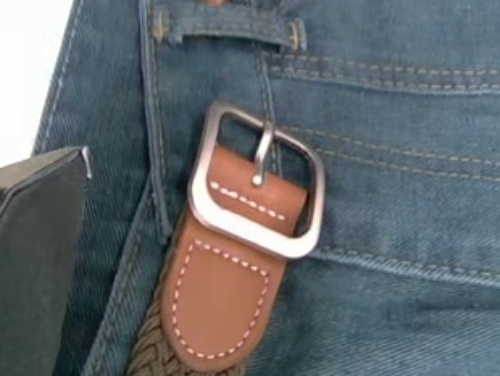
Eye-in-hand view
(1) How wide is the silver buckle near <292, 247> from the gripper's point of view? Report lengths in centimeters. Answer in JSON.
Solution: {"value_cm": 4.1}
